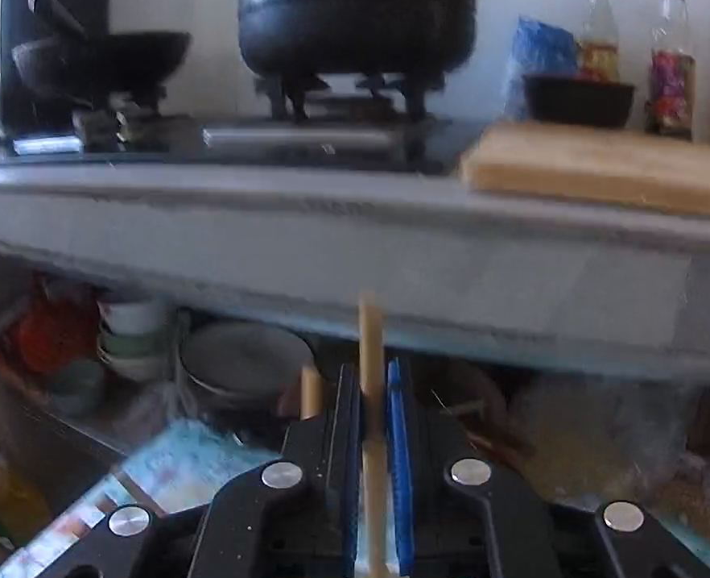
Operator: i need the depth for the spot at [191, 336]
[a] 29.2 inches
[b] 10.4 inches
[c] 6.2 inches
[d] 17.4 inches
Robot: a
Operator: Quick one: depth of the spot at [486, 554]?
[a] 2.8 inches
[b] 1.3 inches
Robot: a
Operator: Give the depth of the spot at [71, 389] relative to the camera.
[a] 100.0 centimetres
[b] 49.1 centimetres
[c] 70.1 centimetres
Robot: c
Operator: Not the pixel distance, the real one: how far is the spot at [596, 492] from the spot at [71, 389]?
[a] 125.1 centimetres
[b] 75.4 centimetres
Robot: b
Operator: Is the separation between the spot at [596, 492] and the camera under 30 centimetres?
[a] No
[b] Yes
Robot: a
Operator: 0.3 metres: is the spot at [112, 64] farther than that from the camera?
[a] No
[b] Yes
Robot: b
